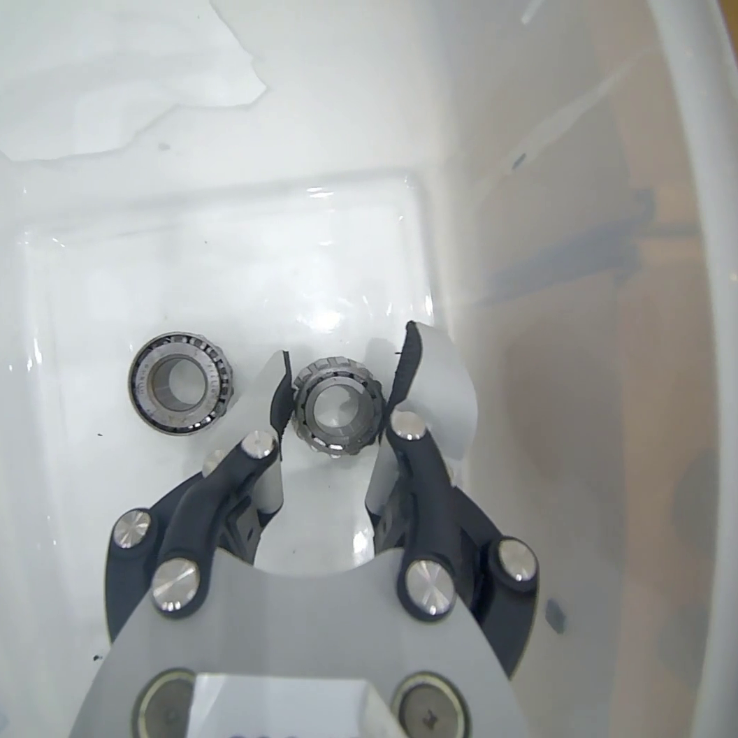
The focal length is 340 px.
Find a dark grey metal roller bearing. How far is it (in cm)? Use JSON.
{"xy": [180, 377], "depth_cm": 12.6}
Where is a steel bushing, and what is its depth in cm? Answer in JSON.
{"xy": [339, 403], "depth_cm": 12.8}
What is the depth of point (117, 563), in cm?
6.5
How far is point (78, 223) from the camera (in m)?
0.13
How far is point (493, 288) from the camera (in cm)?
11.6
